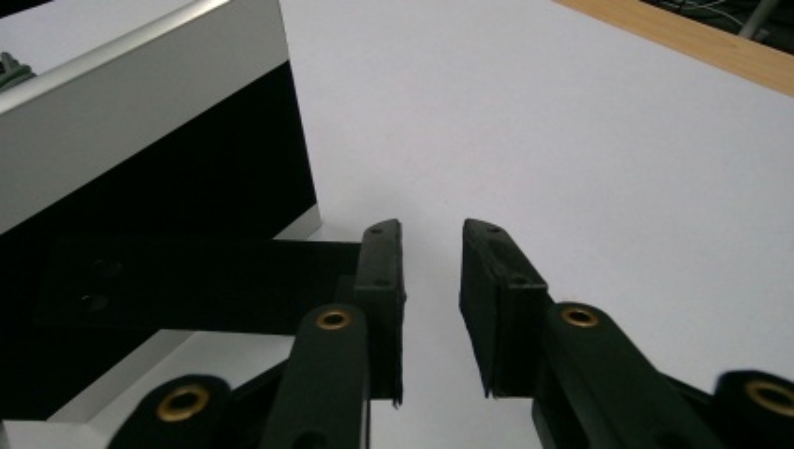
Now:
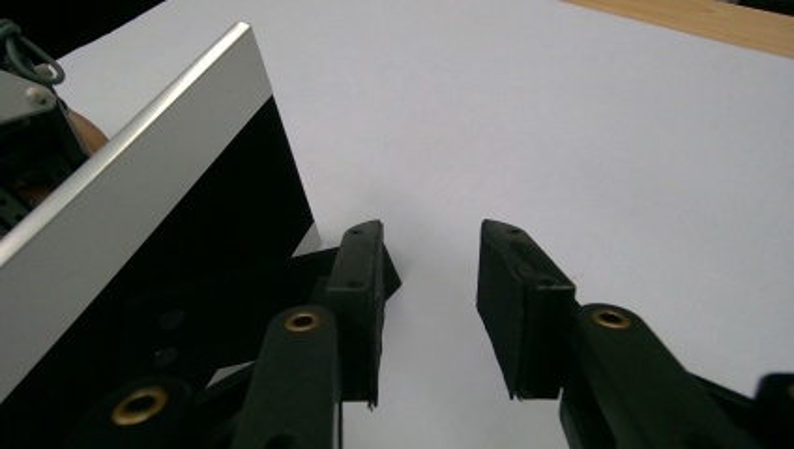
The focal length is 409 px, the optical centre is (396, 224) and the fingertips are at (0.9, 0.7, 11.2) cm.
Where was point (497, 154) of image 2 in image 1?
[500, 161]
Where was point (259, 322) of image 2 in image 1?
[234, 298]
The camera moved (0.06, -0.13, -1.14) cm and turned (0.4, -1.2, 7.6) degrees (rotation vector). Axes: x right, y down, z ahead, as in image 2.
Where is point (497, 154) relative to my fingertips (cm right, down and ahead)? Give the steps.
Match in image 1: (500, 161)
Lens distortion: small
With the camera's turn undone = (500, 161) rotated by (-0.4, 1.2, -7.6) degrees = (500, 150)
Disparity in y = 150 − 154 = -4 px, too small to triangulate
Depth by eye ≈ 29.4 cm
Right of the camera = (x − centre x) × depth / focal length = (497 − 396) × 29.4 / 409 = 7.3 cm
Down from the camera = (y − centre y) × depth / focal length = (154 − 224) × 29.4 / 409 = -5.0 cm
From the fingertips = (right, down, depth) − fingertips = (7.3, -5.0, 29.4) − (0.9, 0.7, 11.2) = (6.4, -5.7, 18.2) cm
Would the fingertips close on that exact spot? no
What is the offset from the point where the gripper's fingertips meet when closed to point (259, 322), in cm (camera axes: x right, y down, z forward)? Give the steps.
Match in image 1: (234, 298)
Lens distortion: small
With the camera's turn undone = (234, 298) rotated by (-0.4, 1.2, -7.6) degrees = (255, 320)
Disparity in x = 255 − 259 = -4 px, too small to triangulate
Depth by eye ≈ 17.5 cm
Right of the camera = (x − centre x) × depth / focal length = (259 − 396) × 17.5 / 409 = -5.9 cm
Down from the camera = (y − centre y) × depth / focal length = (322 − 224) × 17.5 / 409 = 4.2 cm
From the fingertips = (right, down, depth) − fingertips = (-5.9, 4.2, 17.5) − (0.9, 0.7, 11.2) = (-6.8, 3.5, 6.3) cm
Would the fingertips close on that exact spot? no
